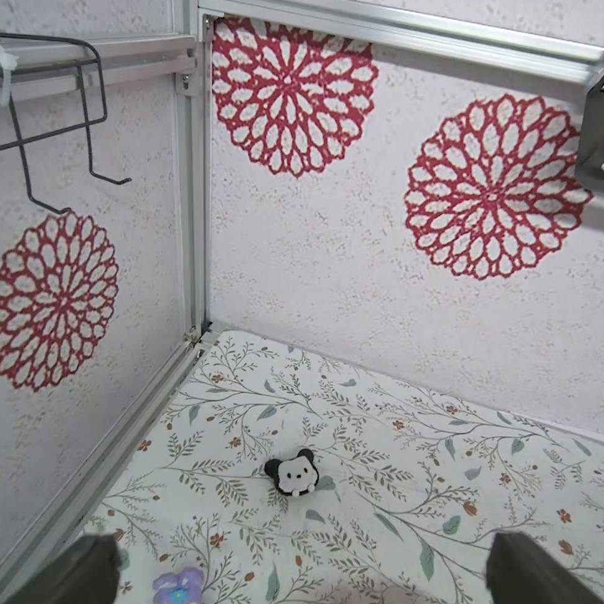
TCP lateral offset to the panda toy: left by 19 mm
forward TCP travel left to the panda toy: 265 mm
